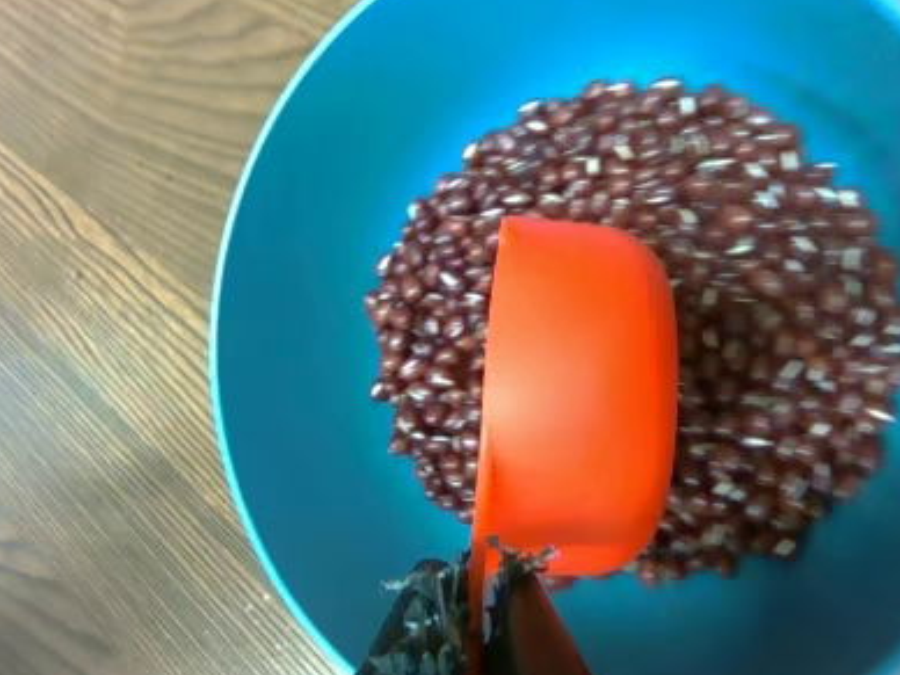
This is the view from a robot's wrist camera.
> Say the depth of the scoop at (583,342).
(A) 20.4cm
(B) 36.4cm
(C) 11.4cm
C
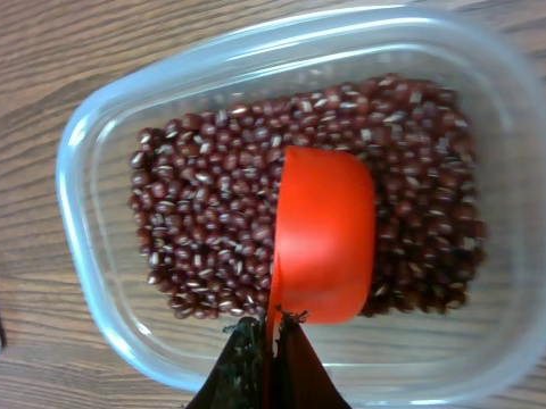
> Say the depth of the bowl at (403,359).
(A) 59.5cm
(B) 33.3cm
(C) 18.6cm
C
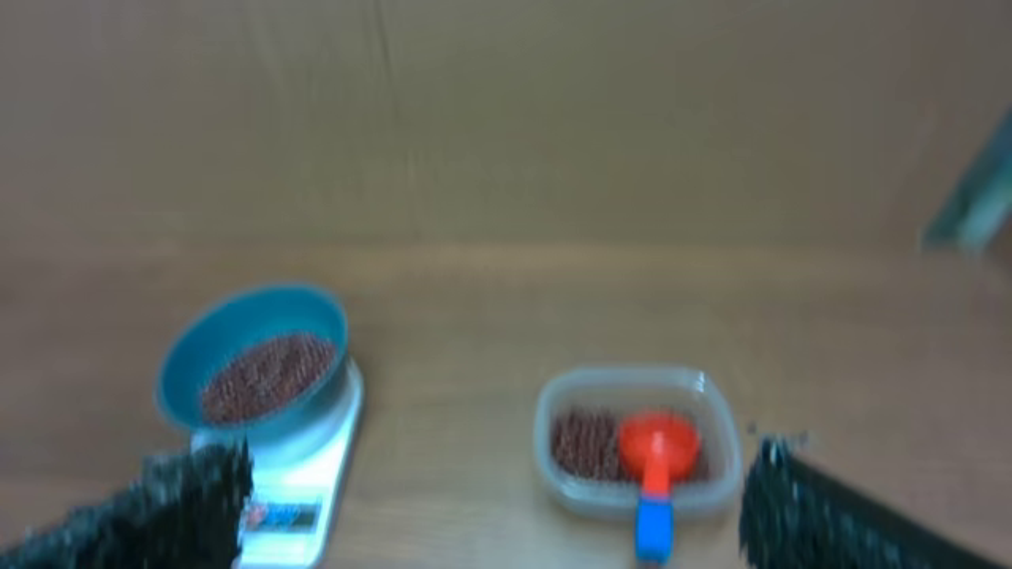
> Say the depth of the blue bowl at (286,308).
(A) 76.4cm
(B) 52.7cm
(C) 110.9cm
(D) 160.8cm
B
